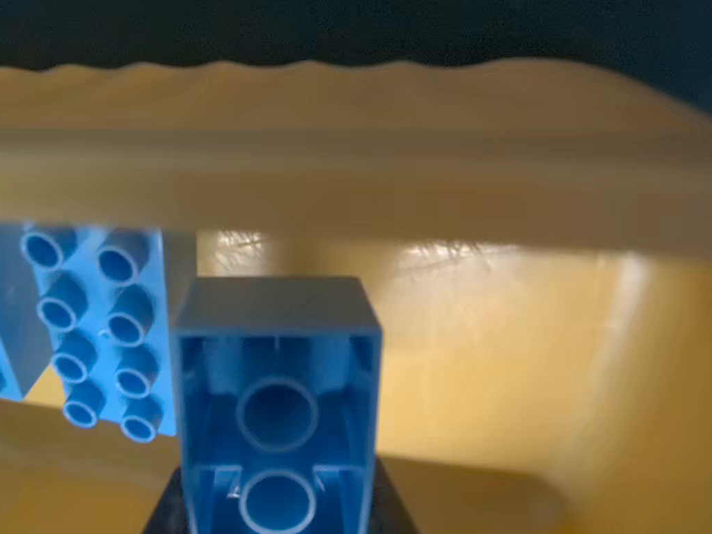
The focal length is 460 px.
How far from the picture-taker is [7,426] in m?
0.157

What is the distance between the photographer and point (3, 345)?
0.322ft

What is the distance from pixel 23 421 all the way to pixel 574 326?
0.180 metres

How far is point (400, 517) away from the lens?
0.083m

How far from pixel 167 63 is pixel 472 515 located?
0.143 metres

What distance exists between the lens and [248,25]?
3.30 inches

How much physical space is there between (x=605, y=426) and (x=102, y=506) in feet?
0.515

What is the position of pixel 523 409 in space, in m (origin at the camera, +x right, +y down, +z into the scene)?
(0.042, 0.034, 0.138)

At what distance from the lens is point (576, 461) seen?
144 mm

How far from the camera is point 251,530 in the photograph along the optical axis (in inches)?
3.09

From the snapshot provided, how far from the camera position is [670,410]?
121 mm

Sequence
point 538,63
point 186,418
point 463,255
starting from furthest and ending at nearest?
point 463,255 → point 538,63 → point 186,418

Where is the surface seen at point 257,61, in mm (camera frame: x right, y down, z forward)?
(-20, -38, 88)

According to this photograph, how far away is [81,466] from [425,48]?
17.4 cm

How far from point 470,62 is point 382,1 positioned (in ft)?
0.064

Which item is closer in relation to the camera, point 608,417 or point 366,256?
point 366,256

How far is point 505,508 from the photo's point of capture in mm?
152

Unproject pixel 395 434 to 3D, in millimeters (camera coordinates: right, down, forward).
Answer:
(10, 46, 148)

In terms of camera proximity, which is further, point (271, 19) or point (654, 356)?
point (654, 356)

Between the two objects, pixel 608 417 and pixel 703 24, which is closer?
pixel 703 24

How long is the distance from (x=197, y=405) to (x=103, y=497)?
125 millimetres

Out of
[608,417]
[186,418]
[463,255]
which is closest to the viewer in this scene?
[186,418]

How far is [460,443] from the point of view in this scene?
0.486ft
